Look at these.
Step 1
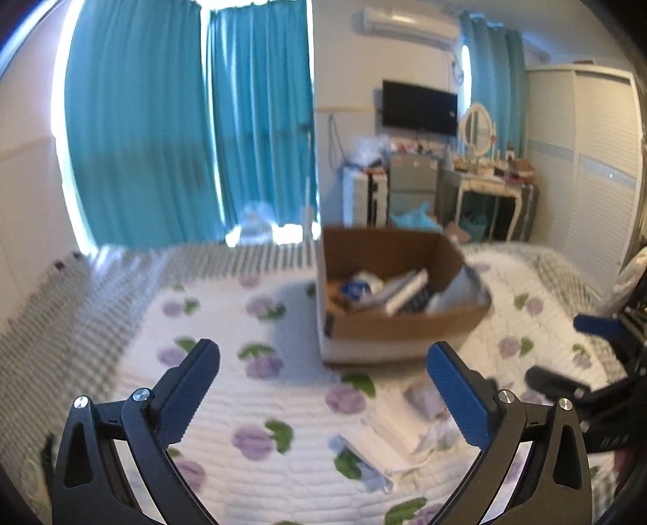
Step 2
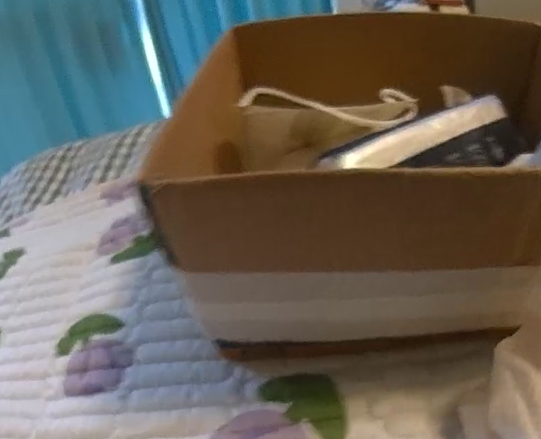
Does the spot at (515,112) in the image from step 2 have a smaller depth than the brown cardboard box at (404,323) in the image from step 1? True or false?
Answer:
False.
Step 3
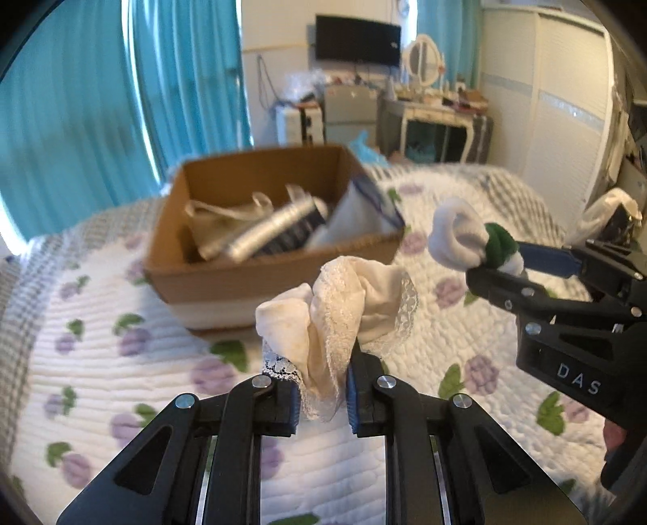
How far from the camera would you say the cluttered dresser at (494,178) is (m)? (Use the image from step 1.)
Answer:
1.6 m.
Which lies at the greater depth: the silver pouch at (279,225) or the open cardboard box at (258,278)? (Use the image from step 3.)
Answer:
The silver pouch.
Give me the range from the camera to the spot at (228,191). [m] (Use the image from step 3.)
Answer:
0.3 m.
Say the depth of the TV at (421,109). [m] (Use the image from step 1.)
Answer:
1.7 m.
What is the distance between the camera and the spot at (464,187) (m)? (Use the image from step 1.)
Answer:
1.7 m.
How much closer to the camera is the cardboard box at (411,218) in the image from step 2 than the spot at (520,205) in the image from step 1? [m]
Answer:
1.5 m.
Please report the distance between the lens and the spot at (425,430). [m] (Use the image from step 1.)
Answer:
0.2 m.
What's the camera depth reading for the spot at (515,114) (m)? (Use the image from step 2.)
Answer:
0.3 m.
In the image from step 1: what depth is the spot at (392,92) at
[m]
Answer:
1.6 m.
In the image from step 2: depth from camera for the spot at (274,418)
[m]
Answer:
0.2 m.
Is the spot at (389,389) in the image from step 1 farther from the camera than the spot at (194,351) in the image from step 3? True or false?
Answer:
True.
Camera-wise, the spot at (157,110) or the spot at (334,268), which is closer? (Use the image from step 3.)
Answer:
The spot at (334,268).
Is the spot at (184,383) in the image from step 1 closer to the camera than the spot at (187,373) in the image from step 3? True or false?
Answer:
True.
